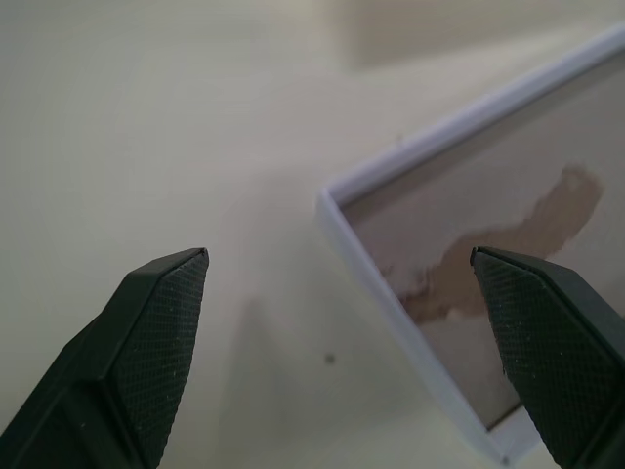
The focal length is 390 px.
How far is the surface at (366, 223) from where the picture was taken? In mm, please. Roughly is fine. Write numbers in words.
one hundred twenty-three millimetres
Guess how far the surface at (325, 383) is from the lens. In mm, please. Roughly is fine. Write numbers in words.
one hundred eleven millimetres
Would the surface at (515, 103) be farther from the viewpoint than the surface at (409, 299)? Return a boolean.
true
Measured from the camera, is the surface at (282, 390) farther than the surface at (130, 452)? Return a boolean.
true
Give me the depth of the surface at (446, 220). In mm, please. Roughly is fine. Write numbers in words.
one hundred twenty-six millimetres
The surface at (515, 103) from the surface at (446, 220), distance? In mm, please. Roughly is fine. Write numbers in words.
fifty-five millimetres
